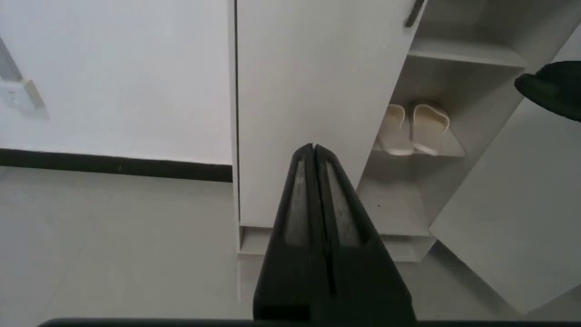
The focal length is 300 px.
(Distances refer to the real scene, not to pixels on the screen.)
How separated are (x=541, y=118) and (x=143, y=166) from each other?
992mm

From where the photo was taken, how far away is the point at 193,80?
0.756 metres

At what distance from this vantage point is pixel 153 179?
971mm

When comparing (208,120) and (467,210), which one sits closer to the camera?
(467,210)

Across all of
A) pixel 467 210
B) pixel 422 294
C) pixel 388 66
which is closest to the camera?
pixel 388 66

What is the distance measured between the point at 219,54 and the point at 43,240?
679 millimetres

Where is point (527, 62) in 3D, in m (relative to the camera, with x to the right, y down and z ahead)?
(0.416, -0.181, 0.517)

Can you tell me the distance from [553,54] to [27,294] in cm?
115.2

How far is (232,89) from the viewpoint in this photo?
0.451 meters

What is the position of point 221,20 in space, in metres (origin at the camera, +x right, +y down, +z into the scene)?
(-0.148, -0.320, 0.657)

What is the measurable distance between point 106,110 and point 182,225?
380 mm

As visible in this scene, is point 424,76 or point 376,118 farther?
point 424,76

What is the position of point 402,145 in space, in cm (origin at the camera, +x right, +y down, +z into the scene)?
(24.0, -4.3, 63.2)

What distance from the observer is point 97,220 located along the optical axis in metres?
0.848

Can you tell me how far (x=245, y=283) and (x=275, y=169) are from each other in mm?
361

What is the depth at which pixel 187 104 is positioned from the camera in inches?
31.73

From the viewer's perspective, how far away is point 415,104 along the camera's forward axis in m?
0.765

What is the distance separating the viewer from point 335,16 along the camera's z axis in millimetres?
391

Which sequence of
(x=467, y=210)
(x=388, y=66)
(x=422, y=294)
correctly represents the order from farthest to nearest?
(x=422, y=294) > (x=467, y=210) > (x=388, y=66)

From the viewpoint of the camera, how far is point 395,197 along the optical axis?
2.755 feet

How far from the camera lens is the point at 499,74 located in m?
0.581

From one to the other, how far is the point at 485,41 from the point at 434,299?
25.14 inches

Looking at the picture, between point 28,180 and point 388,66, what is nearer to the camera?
point 388,66
